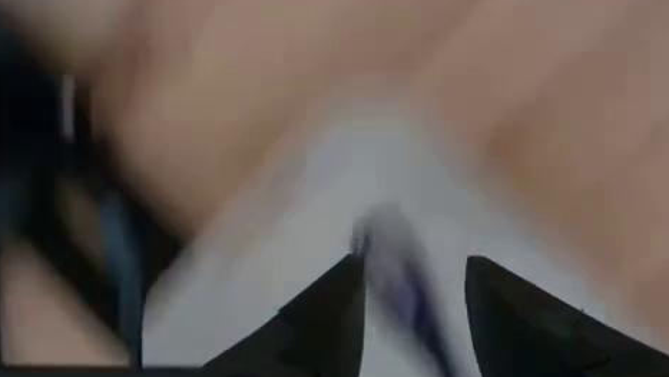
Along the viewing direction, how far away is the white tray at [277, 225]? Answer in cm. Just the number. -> 24.8
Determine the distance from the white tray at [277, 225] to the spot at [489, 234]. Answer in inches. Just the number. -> 4.3
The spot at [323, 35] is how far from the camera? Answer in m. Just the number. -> 0.228
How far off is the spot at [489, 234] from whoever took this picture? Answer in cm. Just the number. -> 22.0
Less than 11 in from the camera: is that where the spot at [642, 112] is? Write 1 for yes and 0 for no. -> 1
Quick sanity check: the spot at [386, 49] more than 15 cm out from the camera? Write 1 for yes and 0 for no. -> 1
